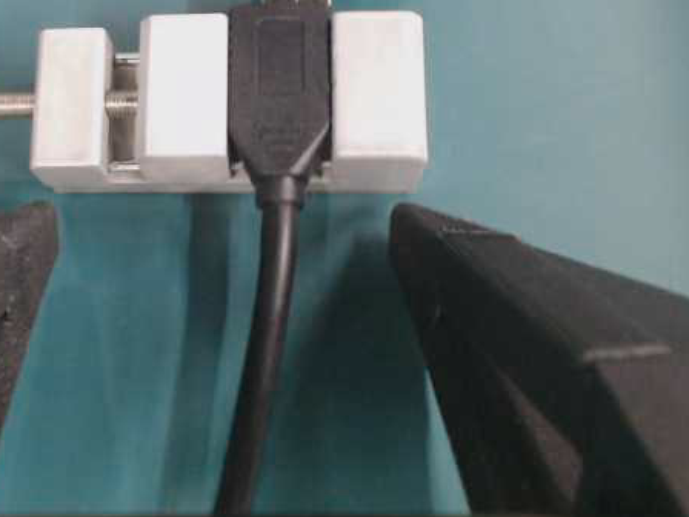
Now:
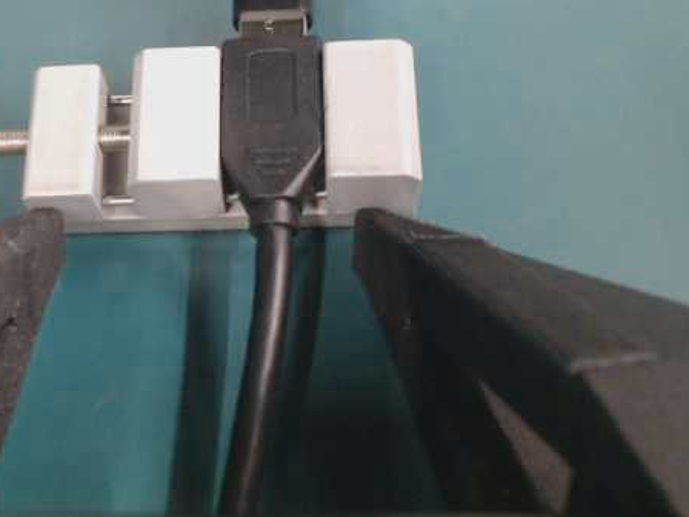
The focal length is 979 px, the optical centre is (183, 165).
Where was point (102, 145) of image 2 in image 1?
[108, 111]
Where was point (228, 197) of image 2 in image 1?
[234, 165]
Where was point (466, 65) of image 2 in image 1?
[471, 14]
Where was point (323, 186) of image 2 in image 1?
[329, 159]
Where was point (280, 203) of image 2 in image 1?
[286, 180]
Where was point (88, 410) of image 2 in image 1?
[99, 364]
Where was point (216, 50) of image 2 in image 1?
[224, 16]
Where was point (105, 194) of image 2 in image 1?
[112, 159]
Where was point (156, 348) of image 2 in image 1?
[162, 304]
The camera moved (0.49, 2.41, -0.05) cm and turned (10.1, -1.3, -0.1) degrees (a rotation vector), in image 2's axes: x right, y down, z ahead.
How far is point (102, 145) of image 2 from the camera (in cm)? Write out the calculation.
Match in image 1: (108, 111)
Lens distortion: small
Without the rotation = (108, 111) rotated by (-10.1, 1.3, 0.1) degrees = (130, 284)
Shift in y = 284 − 145 = 139 px
Pixels from centre = 284 − 165 = 119 px
Depth = (focal length × move down − pixels from centre × move ahead) / shift = (979 × 2.41 − 119 × (-0.05)) / 139 = (2359.39 − (-5.95)) / 139 = 2365.34 / 139 = 17.0 cm
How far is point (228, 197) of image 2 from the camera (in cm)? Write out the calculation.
Match in image 1: (234, 165)
Lens distortion: small
Without the rotation = (234, 165) rotated by (-10.1, 1.3, 0.1) degrees = (257, 340)
Shift in y = 340 − 197 = 143 px
Pixels from centre = 340 − 165 = 175 px
Depth = (focal length × move down − pixels from centre × move ahead) / shift = (979 × 2.41 − 175 × (-0.05)) / 143 = (2359.39 − (-8.75)) / 143 = 2368.14 / 143 = 16.6 cm
